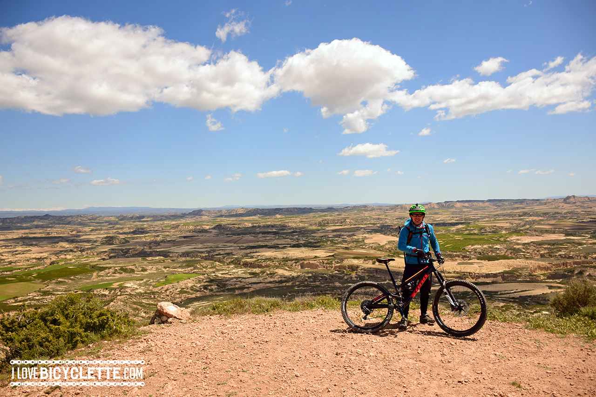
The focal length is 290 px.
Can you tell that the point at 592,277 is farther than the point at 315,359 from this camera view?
Yes

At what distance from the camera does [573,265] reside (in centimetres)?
5862

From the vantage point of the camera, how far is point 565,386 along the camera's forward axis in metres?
5.35

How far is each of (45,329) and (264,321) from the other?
688 centimetres

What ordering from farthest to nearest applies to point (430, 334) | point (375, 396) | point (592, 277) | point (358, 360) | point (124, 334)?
point (592, 277) > point (124, 334) > point (430, 334) > point (358, 360) > point (375, 396)

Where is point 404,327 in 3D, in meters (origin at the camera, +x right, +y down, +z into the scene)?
(3.01, 3.65, 8.23)

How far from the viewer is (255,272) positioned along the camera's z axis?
229 ft

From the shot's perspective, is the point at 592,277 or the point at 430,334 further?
the point at 592,277

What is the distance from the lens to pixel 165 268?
75.0 metres

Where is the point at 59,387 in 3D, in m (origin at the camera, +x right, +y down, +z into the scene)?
(-5.12, 4.06, 6.27)

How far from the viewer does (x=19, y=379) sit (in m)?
6.99

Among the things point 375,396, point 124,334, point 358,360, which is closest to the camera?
point 375,396

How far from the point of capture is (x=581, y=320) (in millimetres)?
9320

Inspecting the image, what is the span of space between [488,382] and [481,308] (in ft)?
8.54

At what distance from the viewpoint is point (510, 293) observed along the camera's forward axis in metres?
42.5

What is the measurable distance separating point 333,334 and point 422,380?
9.29 feet

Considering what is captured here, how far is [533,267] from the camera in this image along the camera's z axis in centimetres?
6012

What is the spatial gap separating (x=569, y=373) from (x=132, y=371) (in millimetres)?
9477

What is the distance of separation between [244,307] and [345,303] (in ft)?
17.6

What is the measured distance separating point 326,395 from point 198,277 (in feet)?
205

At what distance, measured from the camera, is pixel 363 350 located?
6941mm

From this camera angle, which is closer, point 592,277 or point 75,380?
point 75,380

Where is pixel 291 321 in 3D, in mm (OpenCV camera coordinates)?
(-209, 4112, 9711)
